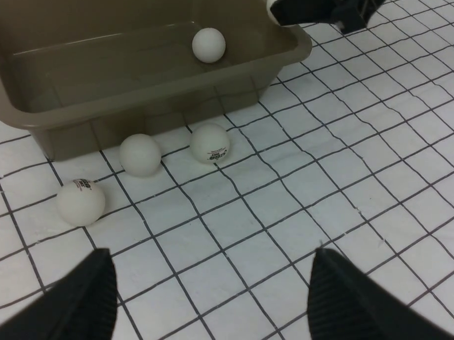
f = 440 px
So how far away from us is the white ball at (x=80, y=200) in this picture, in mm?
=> 362 mm
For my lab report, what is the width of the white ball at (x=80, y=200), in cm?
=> 3.9 cm
